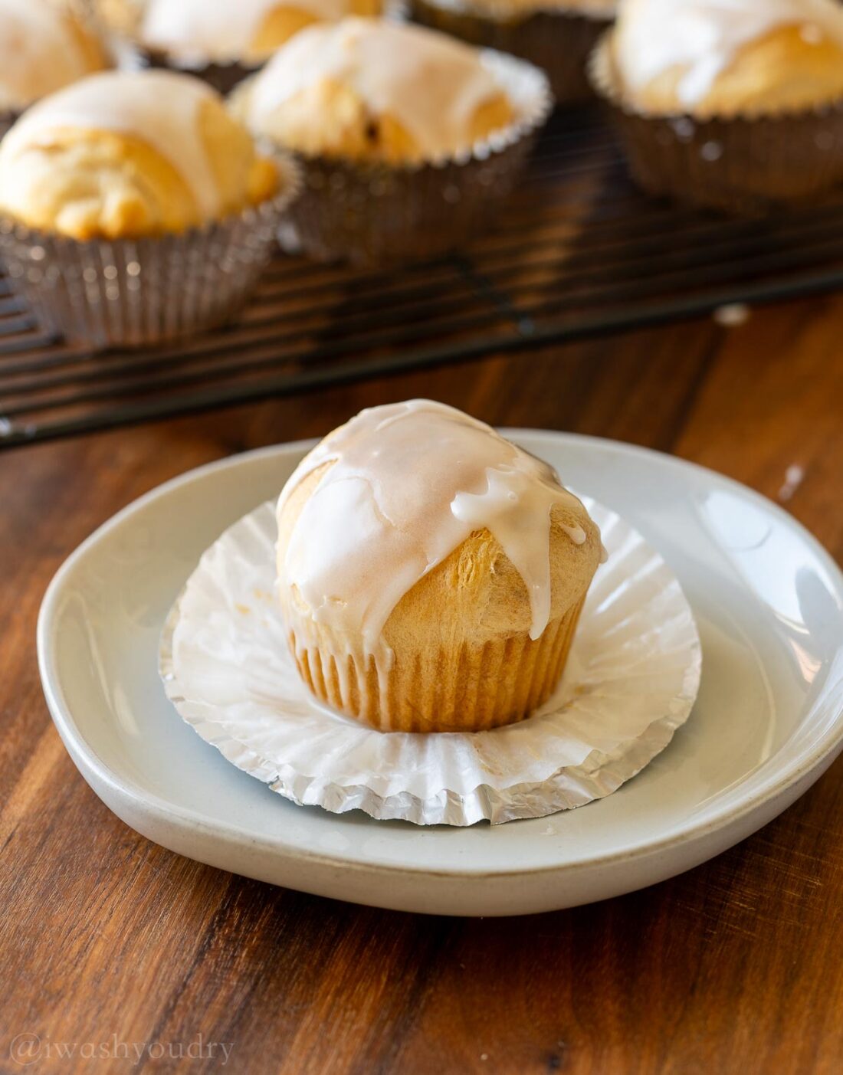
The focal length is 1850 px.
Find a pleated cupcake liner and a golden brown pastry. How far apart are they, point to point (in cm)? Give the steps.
Pleated cupcake liner: pixel (447, 767), depth ~ 39.4 cm
Golden brown pastry: pixel (429, 571), depth ~ 39.3 cm
Gap across the image ~ 4.2 cm
Depth gap = 39.4 - 39.3 = 0.1 cm
Straight-line distance = sqrt(gap across the image**2 + depth gap**2) = sqrt(4.2**2 + 0.1**2) = 4.2 cm
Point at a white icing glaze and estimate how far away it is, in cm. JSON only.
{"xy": [415, 512], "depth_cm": 39.6}
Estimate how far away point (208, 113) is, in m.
0.569
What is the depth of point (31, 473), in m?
0.534
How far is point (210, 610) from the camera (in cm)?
43.1
